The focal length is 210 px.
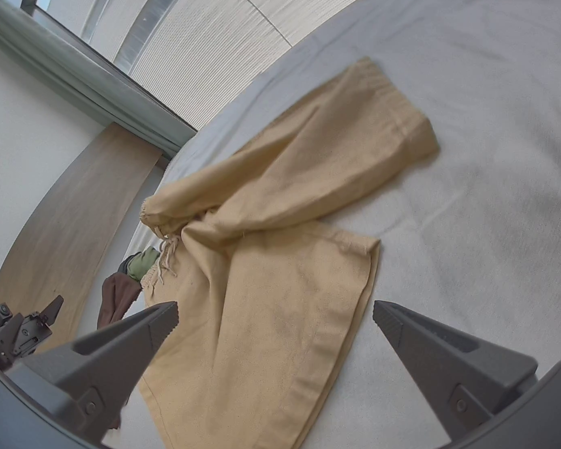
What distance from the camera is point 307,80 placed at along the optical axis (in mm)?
365

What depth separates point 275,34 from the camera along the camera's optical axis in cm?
82.2

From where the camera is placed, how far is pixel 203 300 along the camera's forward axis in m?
0.236

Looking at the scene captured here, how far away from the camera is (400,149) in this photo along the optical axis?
13.8 cm

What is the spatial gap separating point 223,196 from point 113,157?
1.129 metres

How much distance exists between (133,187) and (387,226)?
1.236 m

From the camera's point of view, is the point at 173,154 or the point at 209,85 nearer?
the point at 209,85

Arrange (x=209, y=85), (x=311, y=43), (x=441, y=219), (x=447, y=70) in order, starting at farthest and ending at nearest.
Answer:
(x=209, y=85)
(x=311, y=43)
(x=447, y=70)
(x=441, y=219)

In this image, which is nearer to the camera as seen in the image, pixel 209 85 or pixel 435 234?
pixel 435 234

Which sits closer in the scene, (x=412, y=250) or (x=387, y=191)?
(x=412, y=250)

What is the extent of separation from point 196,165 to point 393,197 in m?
0.619

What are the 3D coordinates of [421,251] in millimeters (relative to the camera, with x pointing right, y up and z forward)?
(86, -18, 115)

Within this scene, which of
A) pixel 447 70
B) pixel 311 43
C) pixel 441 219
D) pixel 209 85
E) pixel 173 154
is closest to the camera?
pixel 441 219

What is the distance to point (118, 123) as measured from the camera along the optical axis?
0.991m

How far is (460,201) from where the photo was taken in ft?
0.348

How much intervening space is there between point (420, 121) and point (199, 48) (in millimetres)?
1284

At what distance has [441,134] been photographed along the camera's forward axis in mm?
130

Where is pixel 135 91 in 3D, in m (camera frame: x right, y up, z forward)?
(-0.814, 0.720, 0.877)

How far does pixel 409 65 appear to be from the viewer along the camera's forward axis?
18.3 centimetres

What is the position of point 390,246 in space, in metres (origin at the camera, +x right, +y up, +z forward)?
(0.073, -0.016, 0.131)

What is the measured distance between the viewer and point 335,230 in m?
0.167

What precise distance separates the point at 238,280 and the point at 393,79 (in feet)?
0.939

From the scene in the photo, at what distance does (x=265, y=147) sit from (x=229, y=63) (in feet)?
3.585
